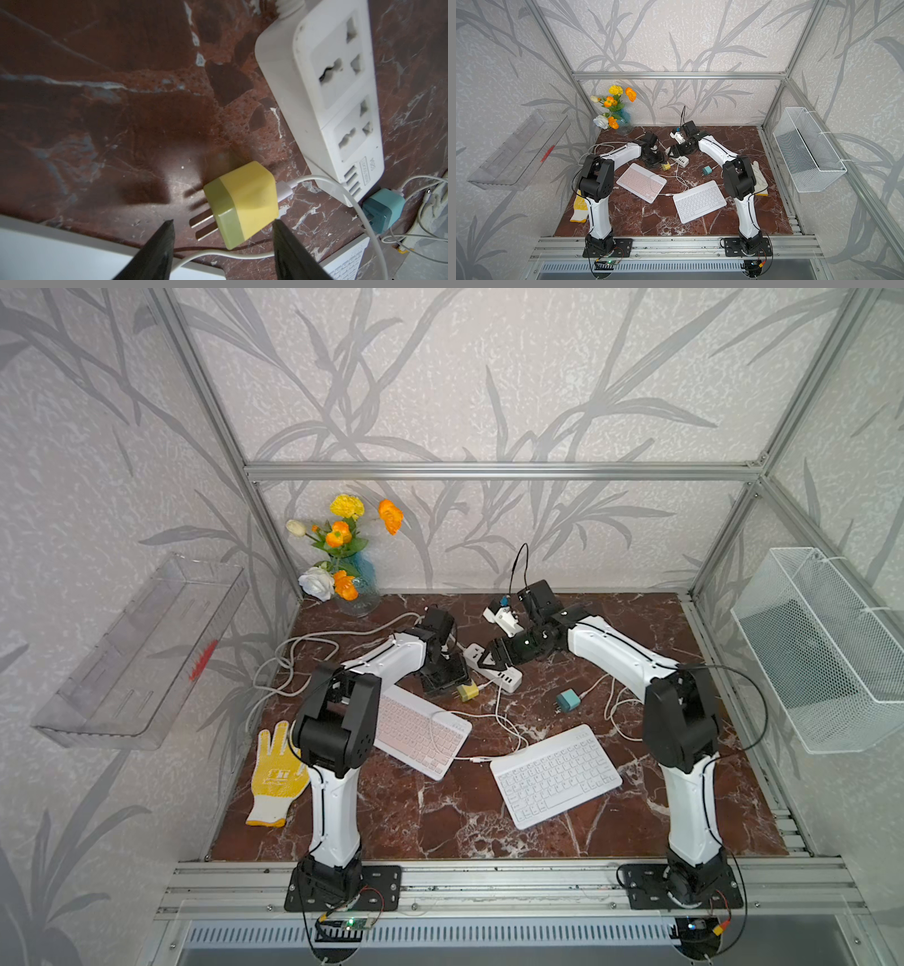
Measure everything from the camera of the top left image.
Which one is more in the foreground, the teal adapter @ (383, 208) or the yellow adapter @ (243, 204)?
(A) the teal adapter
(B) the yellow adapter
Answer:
(B)
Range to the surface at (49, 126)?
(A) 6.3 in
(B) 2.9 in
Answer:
(B)
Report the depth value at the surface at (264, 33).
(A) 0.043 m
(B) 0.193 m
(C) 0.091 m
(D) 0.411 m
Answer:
(C)
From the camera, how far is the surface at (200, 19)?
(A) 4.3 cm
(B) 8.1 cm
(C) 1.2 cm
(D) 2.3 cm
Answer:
(B)
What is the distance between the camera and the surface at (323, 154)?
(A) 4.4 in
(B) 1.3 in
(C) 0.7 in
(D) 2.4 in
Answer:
(A)
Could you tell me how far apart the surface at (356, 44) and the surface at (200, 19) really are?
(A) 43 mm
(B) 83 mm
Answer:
(B)
